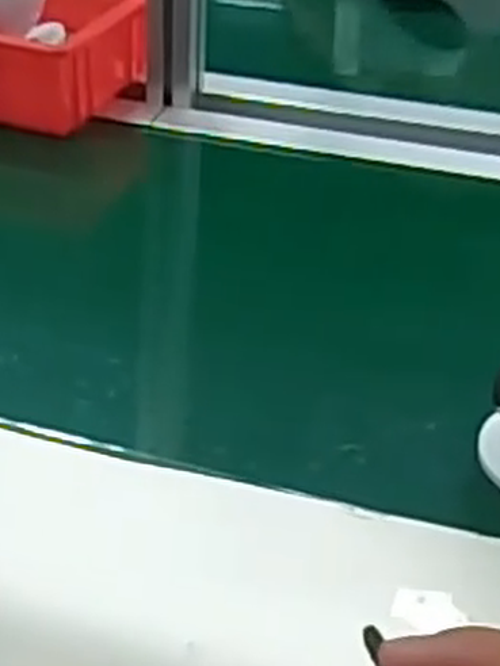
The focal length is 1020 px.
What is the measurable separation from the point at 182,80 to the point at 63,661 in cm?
59.0

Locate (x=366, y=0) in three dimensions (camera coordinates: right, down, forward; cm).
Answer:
(12.0, -34.9, 121.1)

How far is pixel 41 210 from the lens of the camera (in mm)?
1021

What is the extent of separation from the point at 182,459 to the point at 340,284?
0.244 metres

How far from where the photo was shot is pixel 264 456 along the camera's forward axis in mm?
1102

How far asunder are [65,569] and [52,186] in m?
0.576

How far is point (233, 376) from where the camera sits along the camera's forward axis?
1.074 m

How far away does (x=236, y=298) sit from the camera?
1.046 meters

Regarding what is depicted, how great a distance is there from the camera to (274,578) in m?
0.465

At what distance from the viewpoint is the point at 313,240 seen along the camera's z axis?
3.373ft

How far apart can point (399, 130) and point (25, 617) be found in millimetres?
634

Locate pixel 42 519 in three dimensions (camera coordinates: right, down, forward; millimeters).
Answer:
(-99, 89, 478)

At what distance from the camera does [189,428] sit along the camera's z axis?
1.086 m

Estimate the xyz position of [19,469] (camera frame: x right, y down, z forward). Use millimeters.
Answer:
(-119, 69, 516)

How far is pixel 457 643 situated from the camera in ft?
0.650

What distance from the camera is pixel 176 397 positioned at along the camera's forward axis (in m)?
1.073

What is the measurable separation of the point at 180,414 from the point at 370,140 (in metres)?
0.335

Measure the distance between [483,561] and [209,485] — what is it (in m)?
0.140
